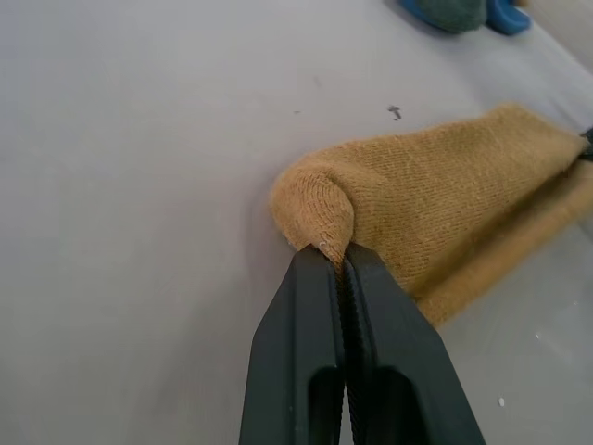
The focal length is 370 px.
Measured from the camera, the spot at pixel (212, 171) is 0.12 m away.
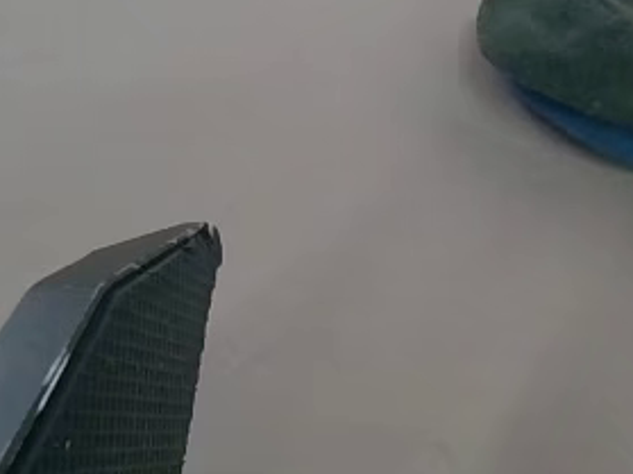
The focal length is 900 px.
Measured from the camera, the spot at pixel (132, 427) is 0.08 m away.
